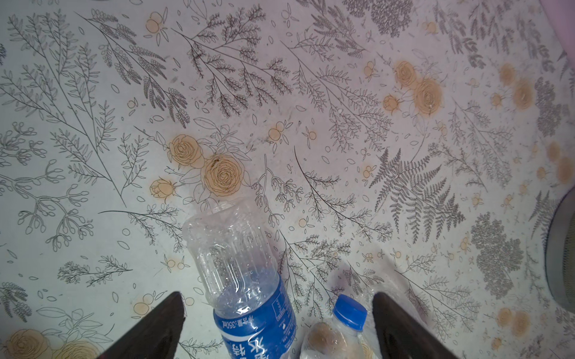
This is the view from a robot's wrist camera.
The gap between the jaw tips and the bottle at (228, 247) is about 12.0 centimeters.
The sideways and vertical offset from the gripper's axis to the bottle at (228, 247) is 5.2 centimeters left and 5.5 centimeters down.
